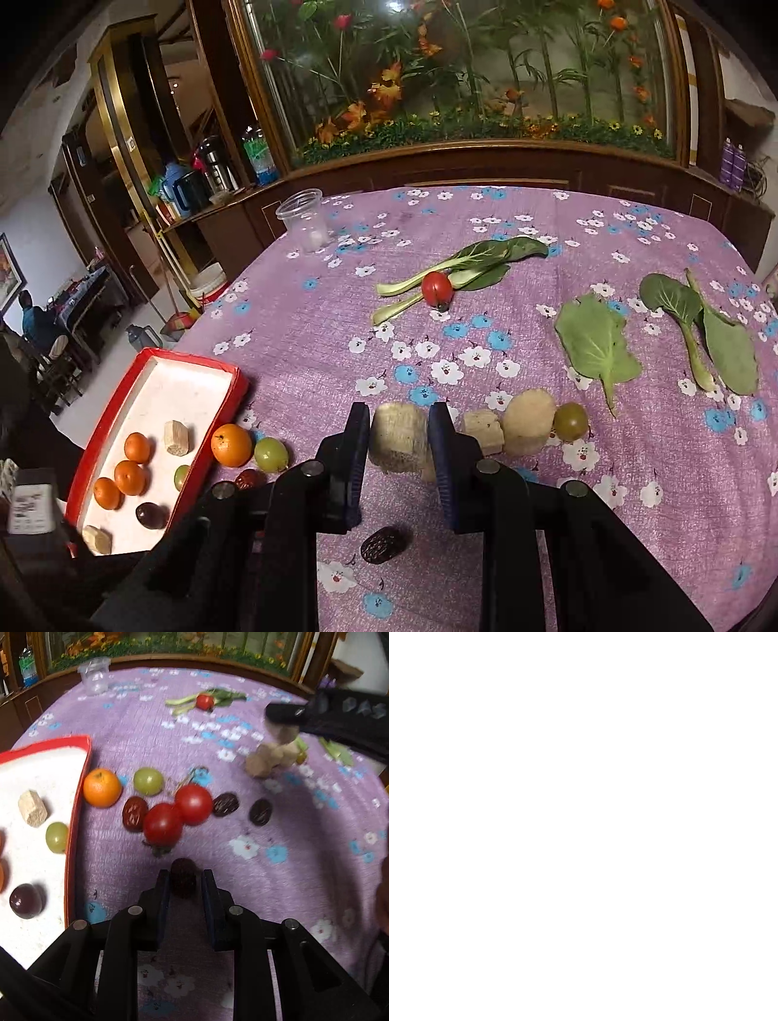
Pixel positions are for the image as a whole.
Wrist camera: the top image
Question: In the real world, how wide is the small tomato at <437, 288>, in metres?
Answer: About 0.033m.

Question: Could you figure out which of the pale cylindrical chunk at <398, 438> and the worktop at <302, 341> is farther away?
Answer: The worktop.

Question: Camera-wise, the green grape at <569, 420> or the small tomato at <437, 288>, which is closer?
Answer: The green grape.

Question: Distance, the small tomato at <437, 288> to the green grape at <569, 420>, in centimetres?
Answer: About 16.8cm.

